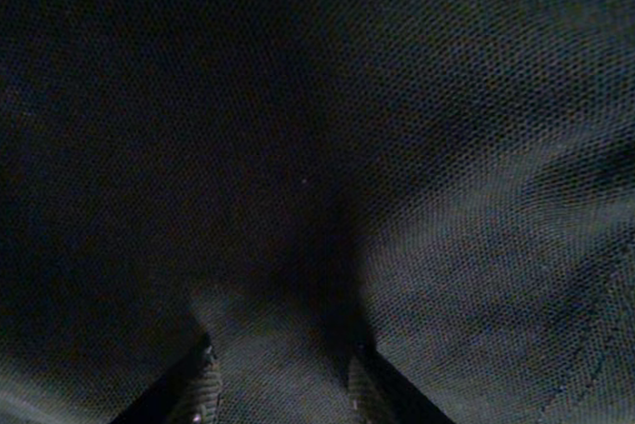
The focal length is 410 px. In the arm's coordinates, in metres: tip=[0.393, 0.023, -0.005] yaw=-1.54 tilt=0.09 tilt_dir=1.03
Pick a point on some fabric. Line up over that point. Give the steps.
Fabric: pixel (301, 176)
Spot straight below the gripper: (282, 358)
Error right in the picture ≈ 0.004 m
Error up in the picture ≈ 0.046 m
Picture right, in the arm's axes = (cos(yaw), sin(yaw)) = (cos(-1.54), sin(-1.54)) = (0.031, -1.000)
Picture up, in the arm's axes = (-sin(yaw), cos(yaw)) = (1.000, 0.031)
Move = error right * picture right + error up * picture up = 0.004 * (0.031, -1.000) + 0.046 * (1.000, 0.031) = (0.046, -0.003) m
New position = tip + move = (0.393, 0.023) + (0.046, -0.003) = (0.439, 0.020) m
Length of the move = sqrt(0.046^2 + (-0.003)^2) = 0.046 m
Already lined up (within 0.02 m)? 0.046 >= 0.02, so no
